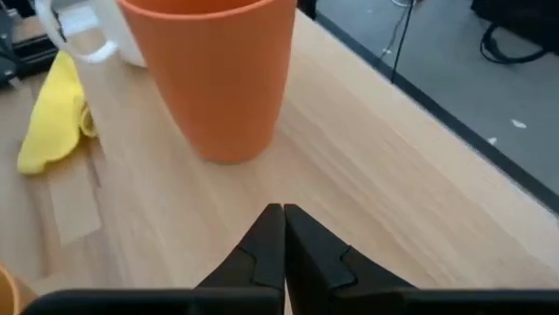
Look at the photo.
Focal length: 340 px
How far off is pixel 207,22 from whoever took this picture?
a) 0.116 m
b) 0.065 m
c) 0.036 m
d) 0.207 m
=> a)
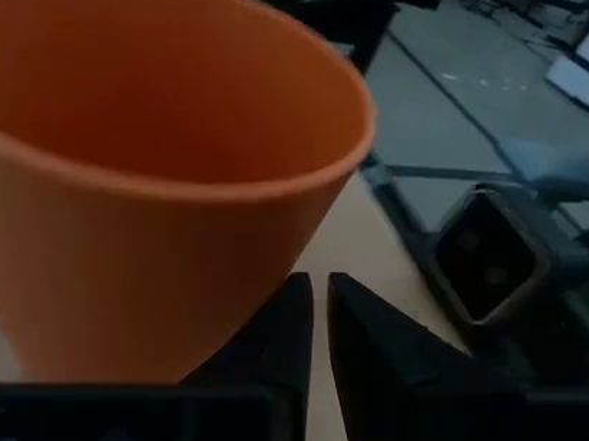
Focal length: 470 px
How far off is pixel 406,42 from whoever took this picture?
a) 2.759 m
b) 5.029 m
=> a)
